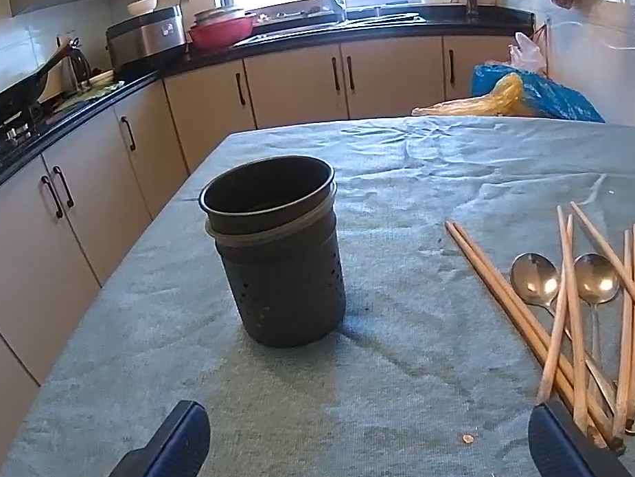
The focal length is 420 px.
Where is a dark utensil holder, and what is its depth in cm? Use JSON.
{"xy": [281, 253], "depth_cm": 22.5}
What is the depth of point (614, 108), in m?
0.823
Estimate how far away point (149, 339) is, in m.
0.285
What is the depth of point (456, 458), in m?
0.202
